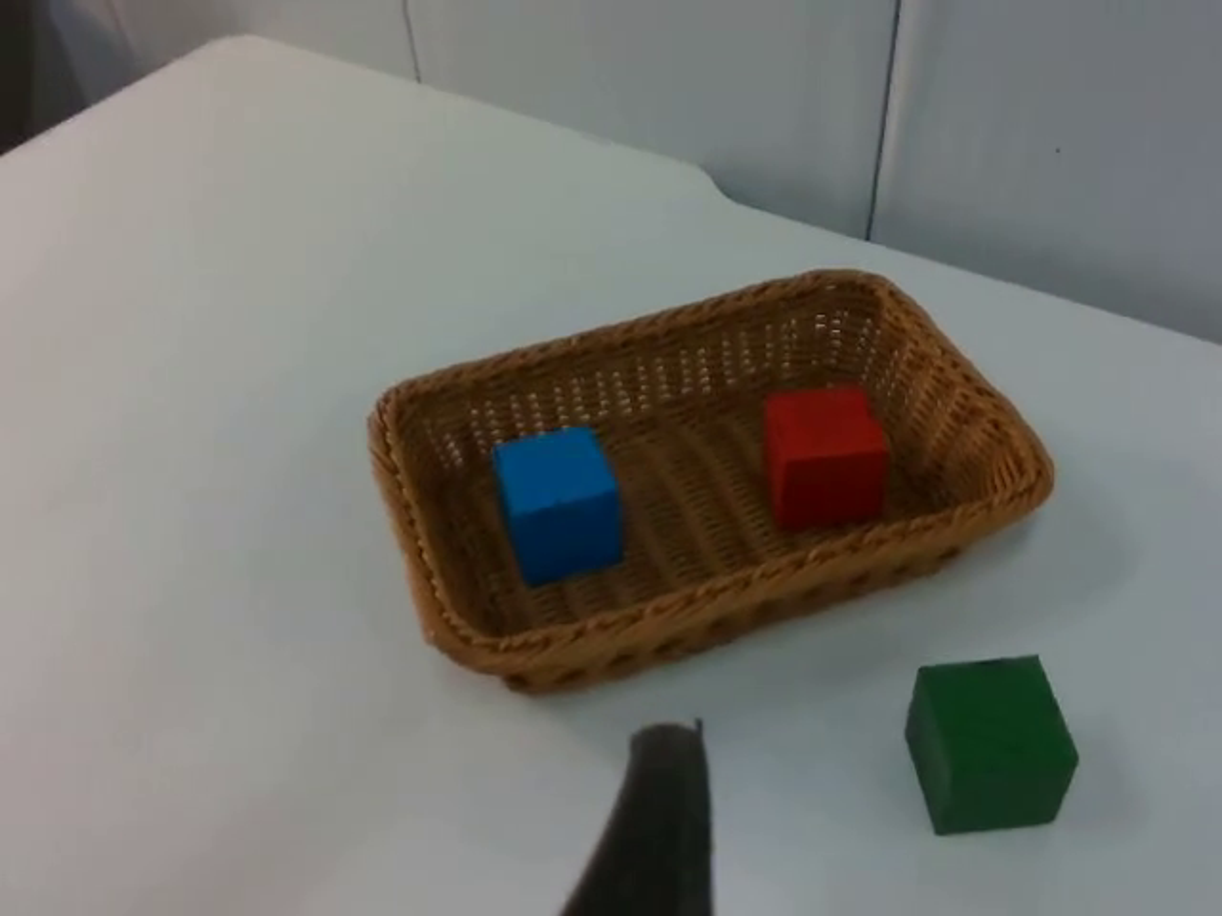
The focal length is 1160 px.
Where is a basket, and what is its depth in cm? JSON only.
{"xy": [411, 554], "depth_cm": 50.3}
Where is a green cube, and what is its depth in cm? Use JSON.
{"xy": [991, 741], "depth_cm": 44.3}
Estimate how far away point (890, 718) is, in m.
0.510
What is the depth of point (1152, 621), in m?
0.538
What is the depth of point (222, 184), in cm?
85.3
